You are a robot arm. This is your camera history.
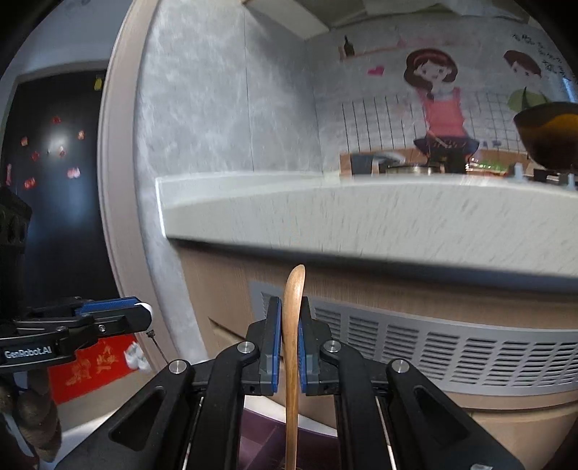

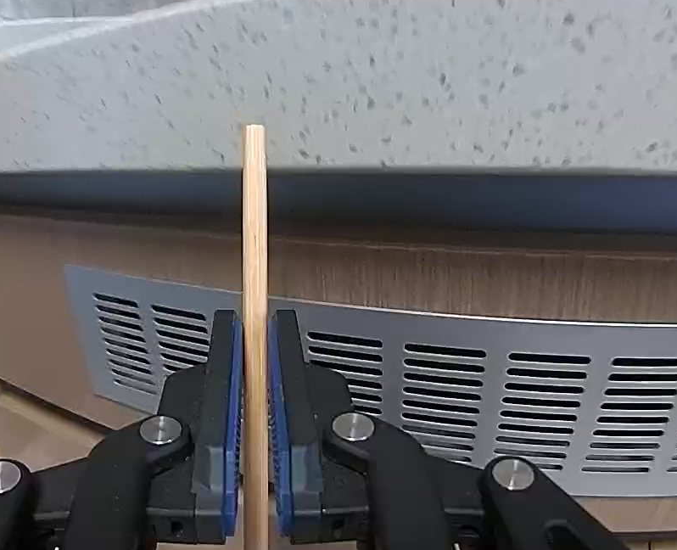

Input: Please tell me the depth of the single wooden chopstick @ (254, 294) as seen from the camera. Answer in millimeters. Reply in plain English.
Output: It's roughly 132 millimetres from the lens.
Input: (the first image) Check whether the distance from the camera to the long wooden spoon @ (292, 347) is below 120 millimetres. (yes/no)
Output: yes
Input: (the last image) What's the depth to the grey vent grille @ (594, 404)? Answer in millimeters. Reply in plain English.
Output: About 173 millimetres.
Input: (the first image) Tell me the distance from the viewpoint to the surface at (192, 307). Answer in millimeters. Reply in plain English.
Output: I'd say 422 millimetres.
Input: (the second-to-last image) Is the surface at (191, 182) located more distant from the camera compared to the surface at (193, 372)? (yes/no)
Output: yes
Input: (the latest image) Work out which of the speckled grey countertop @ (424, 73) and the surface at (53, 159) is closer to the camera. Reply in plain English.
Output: Should be the speckled grey countertop @ (424, 73).
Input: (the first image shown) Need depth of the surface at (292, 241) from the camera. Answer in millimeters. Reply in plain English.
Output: Its depth is about 186 millimetres.
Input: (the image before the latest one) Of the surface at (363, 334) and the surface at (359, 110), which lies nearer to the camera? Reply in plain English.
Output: Should be the surface at (363, 334).
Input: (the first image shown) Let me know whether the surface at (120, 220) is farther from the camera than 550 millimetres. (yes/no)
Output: no
